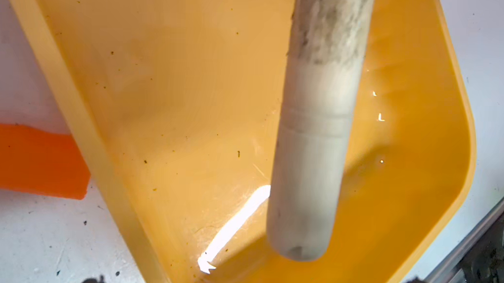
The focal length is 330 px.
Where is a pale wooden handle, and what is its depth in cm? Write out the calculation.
Location: (328, 67)
Edge pixels: (288, 47), (364, 58)
Size in pixels = sqrt((364 - 288)^2 + (58 - 47)^2) = 77 px
Real size ≈ 2.2 cm
Distance from the camera = focal length * real size / size in pixels = 330 * 2.2 / 77 = 9.4 cm
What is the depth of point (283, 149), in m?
0.10
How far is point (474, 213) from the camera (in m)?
0.37
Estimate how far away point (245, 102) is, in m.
0.23
